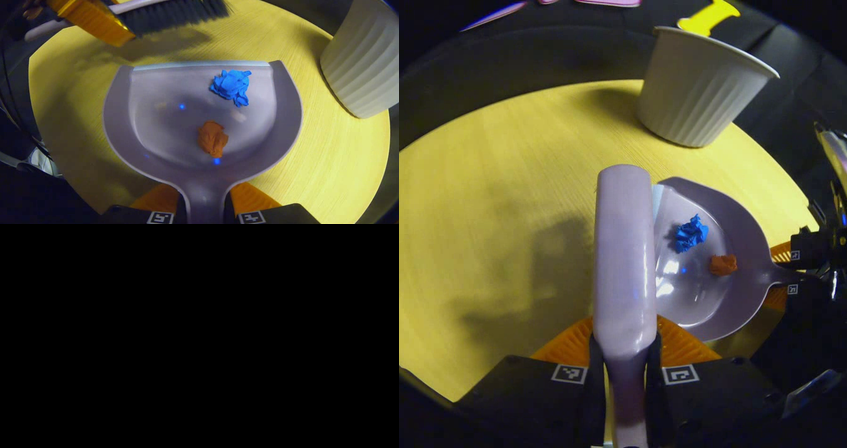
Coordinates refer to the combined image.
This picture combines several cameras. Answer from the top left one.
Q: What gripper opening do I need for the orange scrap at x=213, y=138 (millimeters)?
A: I'd say 33 millimeters.
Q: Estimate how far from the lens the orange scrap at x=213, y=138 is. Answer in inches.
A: About 5.6 inches.
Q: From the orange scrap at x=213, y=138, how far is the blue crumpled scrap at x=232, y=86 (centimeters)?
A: I get 6.6 centimeters.
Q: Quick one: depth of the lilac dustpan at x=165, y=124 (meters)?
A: Roughly 0.155 meters from the viewpoint.
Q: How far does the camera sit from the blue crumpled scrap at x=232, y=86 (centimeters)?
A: The camera is 15.9 centimeters from the blue crumpled scrap at x=232, y=86.
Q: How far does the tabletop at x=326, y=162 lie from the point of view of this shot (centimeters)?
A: Approximately 13.3 centimeters.
